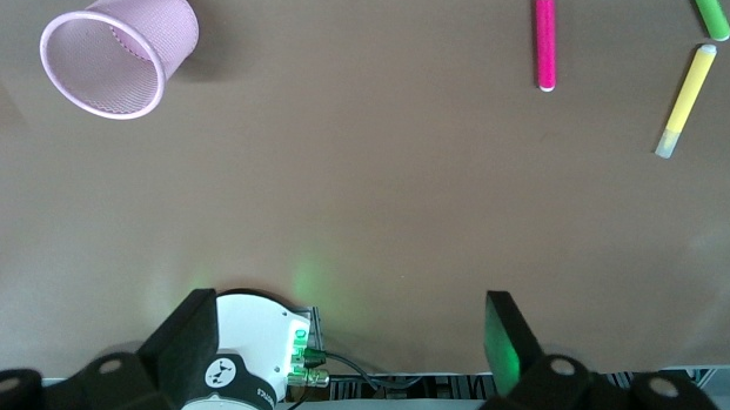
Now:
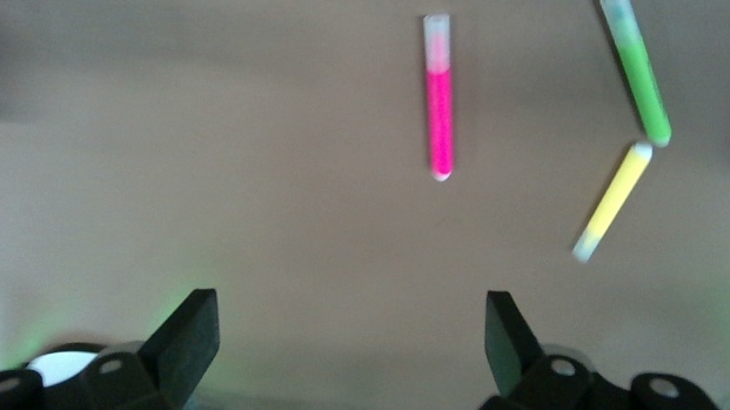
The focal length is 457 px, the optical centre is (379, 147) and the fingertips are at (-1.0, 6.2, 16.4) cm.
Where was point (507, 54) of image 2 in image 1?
out of view
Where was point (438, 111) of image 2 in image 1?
[544, 33]
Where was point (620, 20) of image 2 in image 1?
out of view
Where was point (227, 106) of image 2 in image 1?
[382, 45]
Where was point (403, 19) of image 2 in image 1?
out of view
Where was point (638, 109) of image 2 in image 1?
[702, 15]
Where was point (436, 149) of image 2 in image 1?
[543, 67]
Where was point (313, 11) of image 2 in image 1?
out of view
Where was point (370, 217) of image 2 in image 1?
[489, 135]
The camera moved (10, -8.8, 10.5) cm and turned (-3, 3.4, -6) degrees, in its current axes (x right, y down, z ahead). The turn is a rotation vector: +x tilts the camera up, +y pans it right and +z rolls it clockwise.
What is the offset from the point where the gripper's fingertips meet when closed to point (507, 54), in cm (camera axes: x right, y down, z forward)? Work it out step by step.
In image 1: out of view, so can't triangulate
Depth by eye ≈ 30.4 cm
Right of the camera = (x − centre x) × depth / focal length = (507 − 379) × 30.4 / 457 = 8.5 cm
Down from the camera = (y − centre y) × depth / focal length = (54 − 147) × 30.4 / 457 = -6.2 cm
From the fingertips = (right, down, depth) − fingertips = (8.5, -6.2, 30.4) − (-1.0, 6.2, 16.4) = (9.5, -12.4, 14.0) cm
Between the fingers? no
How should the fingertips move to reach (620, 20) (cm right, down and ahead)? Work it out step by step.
In image 1: out of view, so can't triangulate
Depth by eye ≈ 28.0 cm
Right of the camera = (x − centre x) × depth / focal length = (620 − 379) × 28.0 / 457 = 14.8 cm
Down from the camera = (y − centre y) × depth / focal length = (20 − 147) × 28.0 / 457 = -7.8 cm
From the fingertips = (right, down, depth) − fingertips = (14.8, -7.8, 28.0) − (-1.0, 6.2, 16.4) = (15.8, -14.0, 11.6) cm
Between the fingers? no
